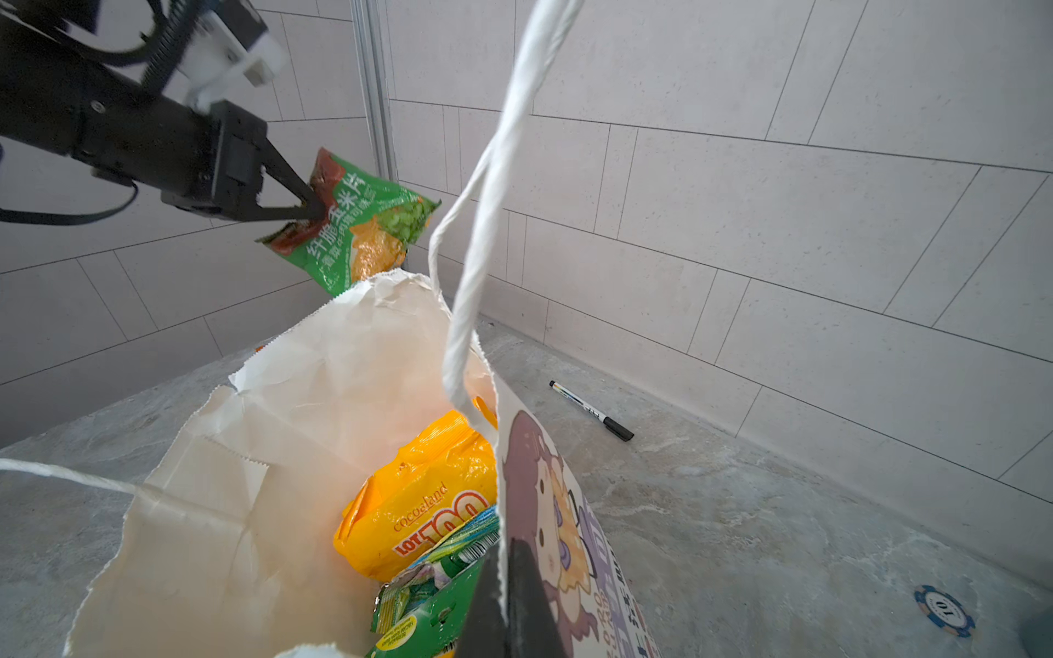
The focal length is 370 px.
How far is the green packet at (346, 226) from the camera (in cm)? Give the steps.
True size ~ 11.1 cm
Edges: (312, 277), (379, 178)
Size in the image = sqrt((379 - 312)**2 + (277 - 178)**2) = 120 px
Distance = focal length * true size / size in the image = 370 * 11.1 / 120 = 34.2 cm
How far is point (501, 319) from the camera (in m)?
0.745
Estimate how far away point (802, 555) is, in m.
0.381
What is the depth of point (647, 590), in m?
0.350
